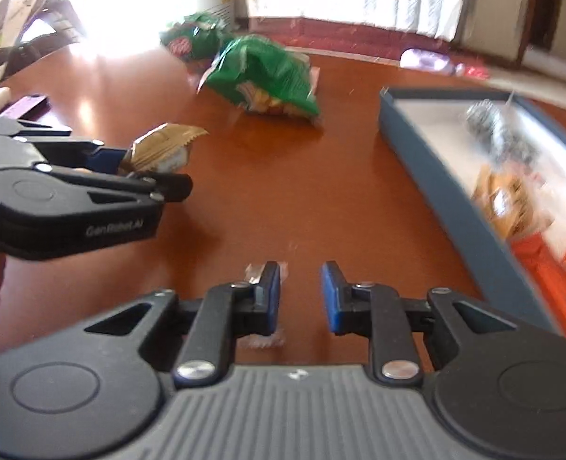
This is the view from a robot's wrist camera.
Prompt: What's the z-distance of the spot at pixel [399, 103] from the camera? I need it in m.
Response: 0.302 m

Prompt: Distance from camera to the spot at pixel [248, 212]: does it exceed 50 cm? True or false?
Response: False

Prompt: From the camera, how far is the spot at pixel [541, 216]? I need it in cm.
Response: 20.1 cm

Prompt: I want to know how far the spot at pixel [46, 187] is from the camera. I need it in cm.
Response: 12.0 cm

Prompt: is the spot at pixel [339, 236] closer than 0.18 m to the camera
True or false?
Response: False

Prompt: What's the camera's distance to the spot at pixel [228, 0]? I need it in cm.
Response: 190.7 cm

